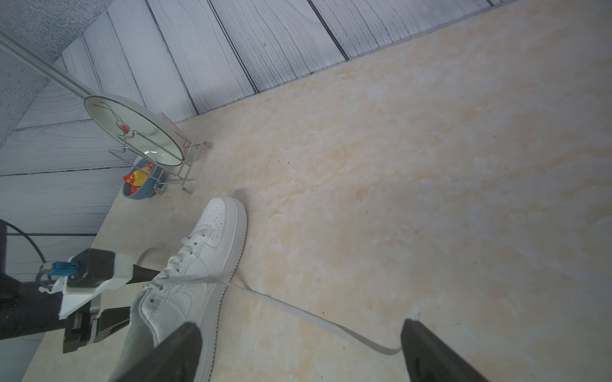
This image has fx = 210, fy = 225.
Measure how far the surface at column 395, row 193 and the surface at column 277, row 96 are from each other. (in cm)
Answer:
33.6cm
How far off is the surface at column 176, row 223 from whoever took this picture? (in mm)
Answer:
458mm
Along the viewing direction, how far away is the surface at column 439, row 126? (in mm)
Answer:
279mm
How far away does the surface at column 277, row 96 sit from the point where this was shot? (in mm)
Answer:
471mm
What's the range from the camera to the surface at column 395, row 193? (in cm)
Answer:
27.0cm
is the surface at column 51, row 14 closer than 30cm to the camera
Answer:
No
